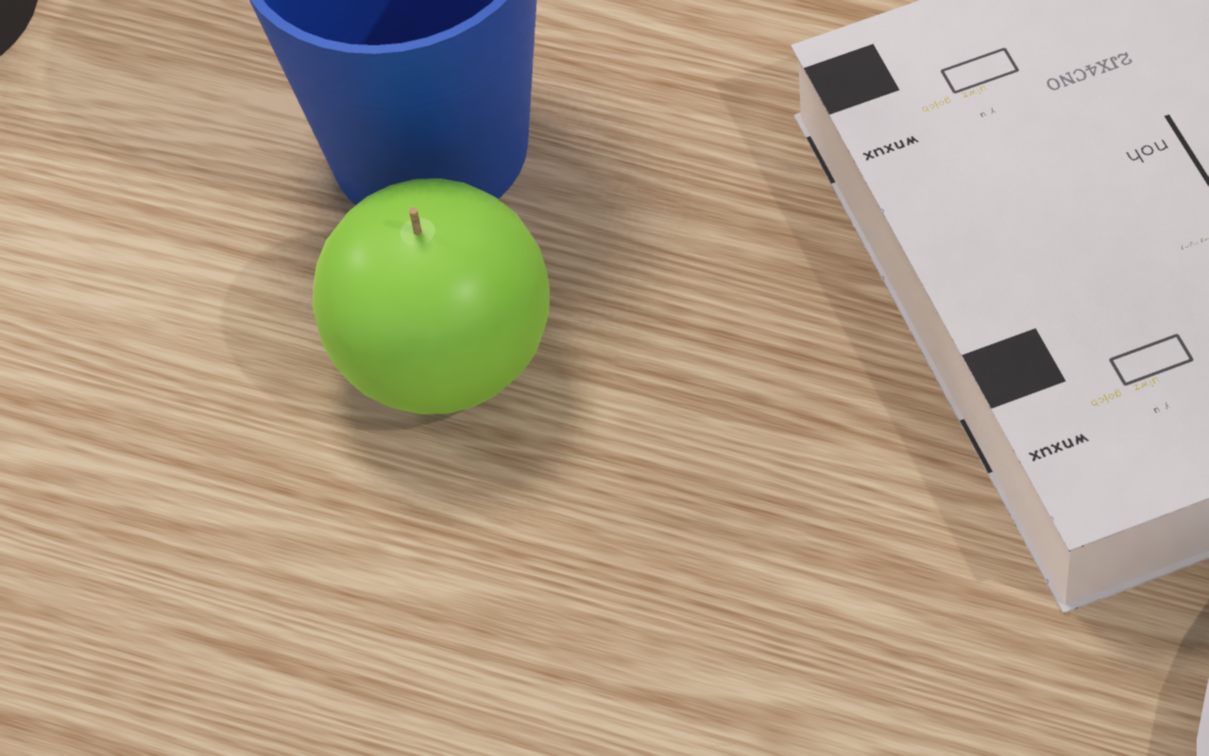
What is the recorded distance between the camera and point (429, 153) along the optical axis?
93.9 cm

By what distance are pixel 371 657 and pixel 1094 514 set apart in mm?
207

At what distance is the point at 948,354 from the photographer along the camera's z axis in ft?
3.00

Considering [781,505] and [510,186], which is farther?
[510,186]

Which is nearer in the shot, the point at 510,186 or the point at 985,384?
the point at 985,384

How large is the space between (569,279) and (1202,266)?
192 mm

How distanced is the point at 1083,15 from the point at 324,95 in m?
0.23

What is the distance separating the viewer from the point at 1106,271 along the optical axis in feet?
2.97

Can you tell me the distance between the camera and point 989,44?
37.66 inches

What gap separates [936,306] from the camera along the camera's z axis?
904 millimetres

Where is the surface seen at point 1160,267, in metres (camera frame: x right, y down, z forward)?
(0.160, -0.032, 0.906)

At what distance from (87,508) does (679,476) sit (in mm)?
175

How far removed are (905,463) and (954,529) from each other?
0.03 m

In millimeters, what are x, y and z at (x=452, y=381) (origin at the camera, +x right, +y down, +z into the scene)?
(-43, 1, 901)

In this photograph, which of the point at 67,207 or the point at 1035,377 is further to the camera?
the point at 67,207

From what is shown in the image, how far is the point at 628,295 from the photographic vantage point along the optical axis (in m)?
0.96

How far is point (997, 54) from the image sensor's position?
954 mm

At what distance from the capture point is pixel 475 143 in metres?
0.94

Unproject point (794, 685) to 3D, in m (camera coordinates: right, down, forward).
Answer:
(0.053, 0.086, 0.879)

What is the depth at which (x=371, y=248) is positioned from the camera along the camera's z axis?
0.90 meters
